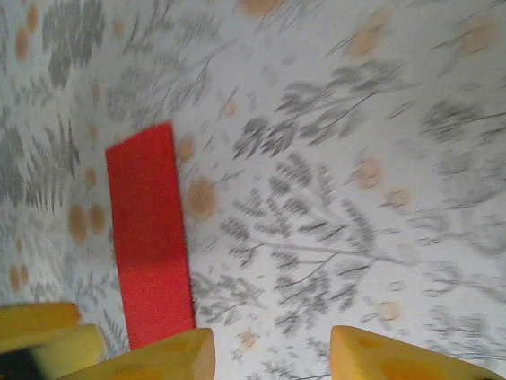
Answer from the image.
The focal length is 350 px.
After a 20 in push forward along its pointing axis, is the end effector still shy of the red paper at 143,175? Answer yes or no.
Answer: no
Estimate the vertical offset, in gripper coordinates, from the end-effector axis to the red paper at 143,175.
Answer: The gripper should go 0.8 in down.
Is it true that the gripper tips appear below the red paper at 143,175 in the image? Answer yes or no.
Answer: Yes.
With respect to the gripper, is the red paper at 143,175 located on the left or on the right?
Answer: That's left.
